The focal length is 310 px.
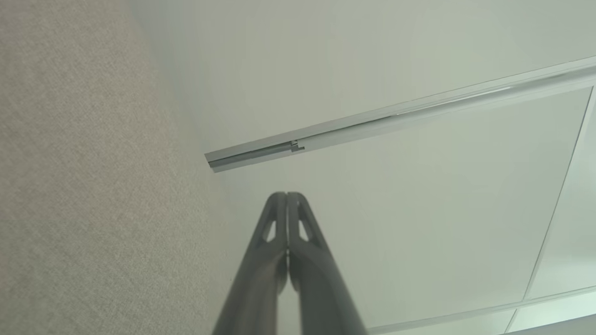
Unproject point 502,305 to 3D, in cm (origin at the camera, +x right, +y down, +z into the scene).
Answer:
(88.7, 60.1, 128.8)

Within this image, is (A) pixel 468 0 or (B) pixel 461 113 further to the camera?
(B) pixel 461 113

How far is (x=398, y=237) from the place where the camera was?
39.70 inches

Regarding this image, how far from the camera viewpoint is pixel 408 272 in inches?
43.53

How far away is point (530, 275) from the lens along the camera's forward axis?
3.913ft

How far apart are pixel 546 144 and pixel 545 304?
0.840 metres

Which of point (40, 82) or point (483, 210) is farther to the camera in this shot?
point (483, 210)

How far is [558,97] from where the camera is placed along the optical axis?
0.762 m

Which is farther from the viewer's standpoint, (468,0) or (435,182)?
(435,182)

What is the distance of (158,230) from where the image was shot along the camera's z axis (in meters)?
0.262

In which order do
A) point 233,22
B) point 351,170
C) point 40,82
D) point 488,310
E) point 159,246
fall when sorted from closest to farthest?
point 40,82 < point 159,246 < point 233,22 < point 351,170 < point 488,310

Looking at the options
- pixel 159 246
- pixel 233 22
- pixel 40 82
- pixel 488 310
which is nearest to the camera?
pixel 40 82

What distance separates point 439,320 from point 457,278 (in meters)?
0.265

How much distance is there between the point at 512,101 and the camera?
0.758 meters

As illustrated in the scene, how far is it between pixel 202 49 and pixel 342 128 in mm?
377

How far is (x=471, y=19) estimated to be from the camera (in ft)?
2.165

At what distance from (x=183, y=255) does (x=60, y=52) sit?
194 millimetres

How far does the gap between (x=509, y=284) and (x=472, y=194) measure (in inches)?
23.38

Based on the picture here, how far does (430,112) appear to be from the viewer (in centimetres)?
77.4

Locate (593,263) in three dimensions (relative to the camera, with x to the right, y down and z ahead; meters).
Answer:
(1.148, 0.372, 1.142)

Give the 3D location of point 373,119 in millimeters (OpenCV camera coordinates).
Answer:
(190, -122, 783)

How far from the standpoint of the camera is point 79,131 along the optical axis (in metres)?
0.202

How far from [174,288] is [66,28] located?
0.221 meters
